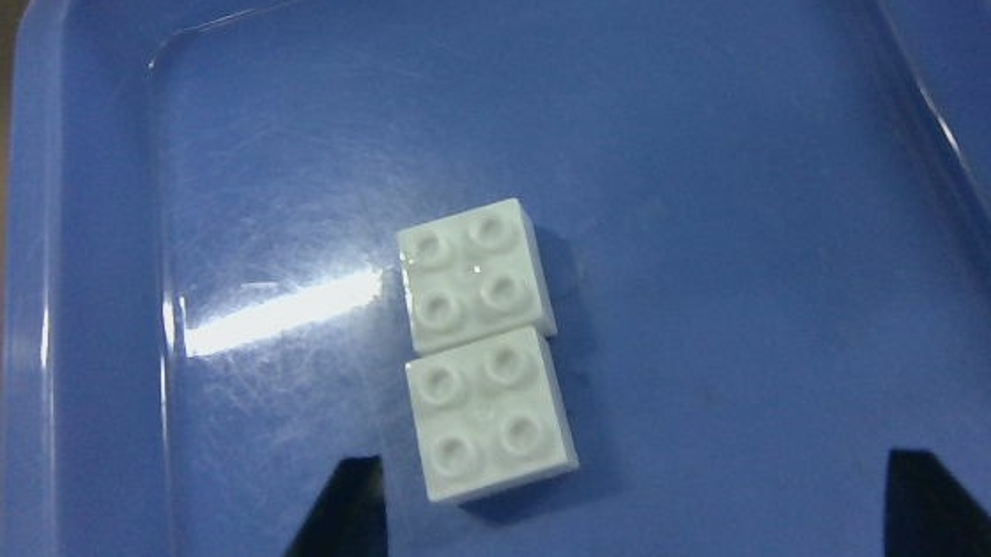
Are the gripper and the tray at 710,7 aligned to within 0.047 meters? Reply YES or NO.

NO

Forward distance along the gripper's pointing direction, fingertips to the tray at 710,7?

Estimated 9.3 centimeters.

